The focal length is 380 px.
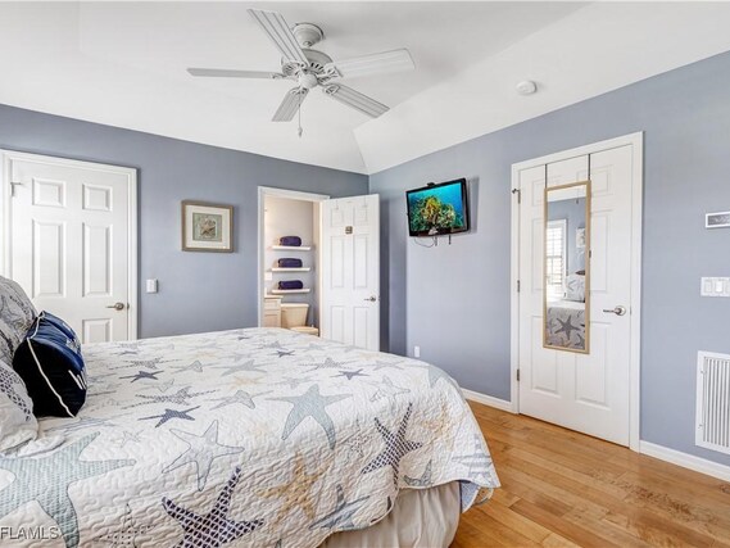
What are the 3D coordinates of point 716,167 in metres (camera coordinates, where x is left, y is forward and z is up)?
(-2.06, 2.17, 0.63)

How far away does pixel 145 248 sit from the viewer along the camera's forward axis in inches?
141

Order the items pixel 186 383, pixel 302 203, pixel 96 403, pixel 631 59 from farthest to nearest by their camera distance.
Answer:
pixel 302 203, pixel 631 59, pixel 186 383, pixel 96 403

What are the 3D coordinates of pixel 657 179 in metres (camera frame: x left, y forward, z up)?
(-1.90, 2.41, 0.62)

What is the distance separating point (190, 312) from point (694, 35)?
430cm

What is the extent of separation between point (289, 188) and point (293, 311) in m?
2.10

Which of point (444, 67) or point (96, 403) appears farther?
point (444, 67)

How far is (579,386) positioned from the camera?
9.27 ft

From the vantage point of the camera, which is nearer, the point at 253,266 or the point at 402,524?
the point at 402,524

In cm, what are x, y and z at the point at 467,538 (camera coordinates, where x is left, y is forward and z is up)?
(-46, 171, -119)

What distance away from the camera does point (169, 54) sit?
2.72m

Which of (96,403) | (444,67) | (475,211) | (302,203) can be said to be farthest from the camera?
(302,203)

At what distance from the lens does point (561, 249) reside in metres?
2.92

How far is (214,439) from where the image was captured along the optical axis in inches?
42.1

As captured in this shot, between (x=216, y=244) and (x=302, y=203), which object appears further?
(x=302, y=203)

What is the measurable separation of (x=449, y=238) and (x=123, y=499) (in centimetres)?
338

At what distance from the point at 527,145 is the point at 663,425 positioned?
2.26 meters

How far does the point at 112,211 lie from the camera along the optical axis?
3.42 metres

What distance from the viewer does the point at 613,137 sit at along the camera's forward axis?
2619mm

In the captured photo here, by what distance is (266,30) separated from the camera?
1.85 metres

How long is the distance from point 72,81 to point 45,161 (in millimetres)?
678

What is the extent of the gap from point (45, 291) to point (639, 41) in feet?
15.1

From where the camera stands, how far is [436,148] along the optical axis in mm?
3957
